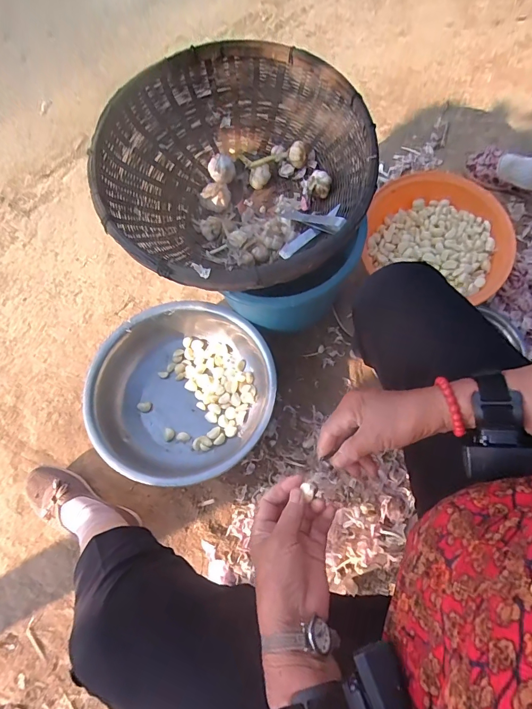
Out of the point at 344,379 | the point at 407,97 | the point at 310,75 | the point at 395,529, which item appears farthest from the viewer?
the point at 407,97

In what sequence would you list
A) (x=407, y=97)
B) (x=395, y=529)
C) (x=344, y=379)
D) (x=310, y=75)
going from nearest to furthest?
(x=310, y=75) < (x=395, y=529) < (x=344, y=379) < (x=407, y=97)

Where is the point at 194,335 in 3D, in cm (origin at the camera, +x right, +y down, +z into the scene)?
(-16.0, -4.3, 84.8)

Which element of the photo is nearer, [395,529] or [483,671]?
[483,671]

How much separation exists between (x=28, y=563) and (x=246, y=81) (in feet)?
3.056

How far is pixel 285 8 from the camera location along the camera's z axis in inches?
46.69

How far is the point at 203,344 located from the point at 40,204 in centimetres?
70.1

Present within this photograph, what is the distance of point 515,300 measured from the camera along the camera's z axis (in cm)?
82.2

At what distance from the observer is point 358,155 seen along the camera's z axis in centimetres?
59.7

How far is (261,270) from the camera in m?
0.518

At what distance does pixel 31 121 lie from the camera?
1.184 meters

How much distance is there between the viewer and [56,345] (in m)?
0.886

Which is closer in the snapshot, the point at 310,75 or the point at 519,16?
the point at 310,75

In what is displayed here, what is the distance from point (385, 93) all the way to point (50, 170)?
0.977 metres

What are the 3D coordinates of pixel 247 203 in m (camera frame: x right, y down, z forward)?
(-0.032, -0.267, 0.675)

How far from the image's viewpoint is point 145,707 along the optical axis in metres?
0.323

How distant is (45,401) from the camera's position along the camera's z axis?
2.688 ft

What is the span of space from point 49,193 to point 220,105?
709 millimetres

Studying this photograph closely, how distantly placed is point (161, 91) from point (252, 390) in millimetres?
557

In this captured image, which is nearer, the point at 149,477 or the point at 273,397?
the point at 149,477

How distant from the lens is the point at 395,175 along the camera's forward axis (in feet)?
3.095

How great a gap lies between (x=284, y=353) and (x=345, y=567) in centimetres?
43.3

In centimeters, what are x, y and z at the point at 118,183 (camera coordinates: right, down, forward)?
(-23.6, -27.3, 61.0)
